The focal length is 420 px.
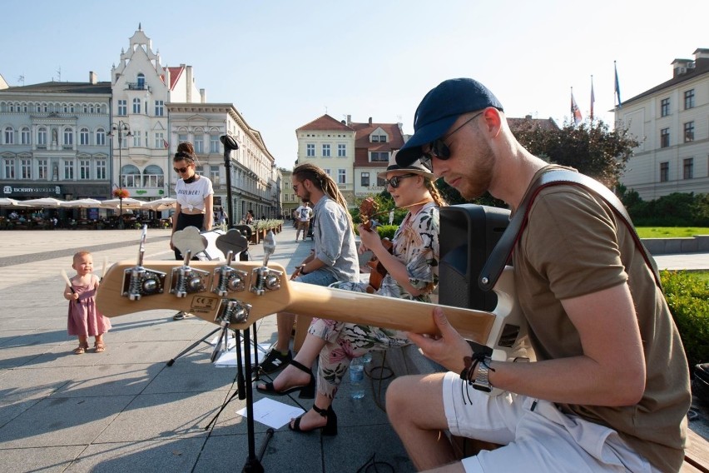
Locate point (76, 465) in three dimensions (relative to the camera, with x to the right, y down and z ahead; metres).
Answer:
(-1.53, 1.26, 2.29)

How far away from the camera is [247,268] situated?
136 cm

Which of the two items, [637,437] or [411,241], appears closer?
[637,437]

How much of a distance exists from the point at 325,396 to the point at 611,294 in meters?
1.88

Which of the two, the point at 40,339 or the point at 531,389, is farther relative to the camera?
the point at 40,339

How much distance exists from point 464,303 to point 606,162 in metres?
24.5

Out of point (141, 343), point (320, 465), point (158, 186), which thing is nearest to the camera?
point (320, 465)

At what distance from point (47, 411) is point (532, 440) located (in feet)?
10.4

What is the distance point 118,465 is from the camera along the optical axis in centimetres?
229

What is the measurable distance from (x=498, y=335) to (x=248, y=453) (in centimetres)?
163

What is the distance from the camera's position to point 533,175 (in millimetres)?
1397

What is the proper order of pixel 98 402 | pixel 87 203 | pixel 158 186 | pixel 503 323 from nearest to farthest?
pixel 503 323 < pixel 98 402 < pixel 87 203 < pixel 158 186

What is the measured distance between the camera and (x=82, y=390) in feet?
10.7

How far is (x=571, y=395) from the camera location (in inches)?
44.8

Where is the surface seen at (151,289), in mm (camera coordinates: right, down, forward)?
(-605, 158, 1242)

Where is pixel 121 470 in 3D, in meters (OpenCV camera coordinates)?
(-1.26, 1.26, 2.24)

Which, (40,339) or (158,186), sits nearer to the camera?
(40,339)

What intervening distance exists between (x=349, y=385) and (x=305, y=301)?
2.19 metres

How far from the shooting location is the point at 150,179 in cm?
4997

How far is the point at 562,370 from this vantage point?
114 centimetres

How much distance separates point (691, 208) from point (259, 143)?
6302 cm

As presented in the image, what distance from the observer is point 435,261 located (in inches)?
99.6

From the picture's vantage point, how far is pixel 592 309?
1.05m
